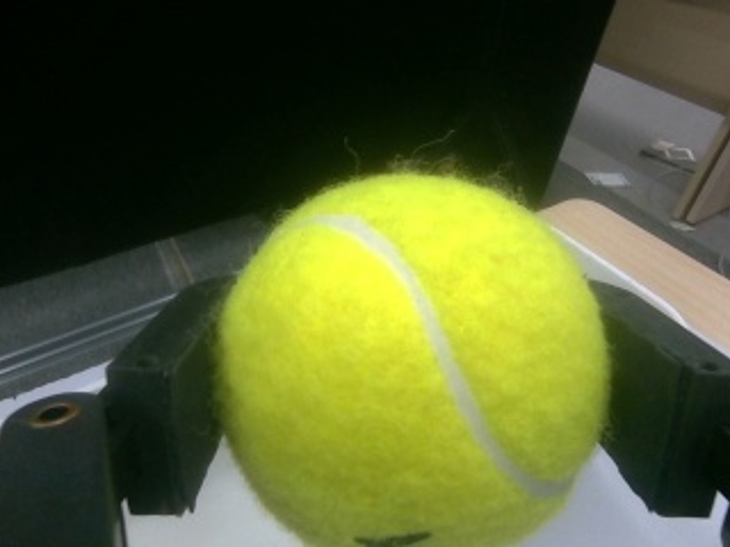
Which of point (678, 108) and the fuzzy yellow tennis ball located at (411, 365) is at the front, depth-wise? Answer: the fuzzy yellow tennis ball located at (411, 365)
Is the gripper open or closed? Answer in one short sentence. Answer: The gripper's fingers are apart, with an object between them.
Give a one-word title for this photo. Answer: Grip
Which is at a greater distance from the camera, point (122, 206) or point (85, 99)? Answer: point (122, 206)
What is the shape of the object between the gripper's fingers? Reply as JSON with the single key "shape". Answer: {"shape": "sphere"}
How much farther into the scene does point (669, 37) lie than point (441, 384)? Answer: 1335 millimetres
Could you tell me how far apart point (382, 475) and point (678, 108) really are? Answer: 2585 millimetres
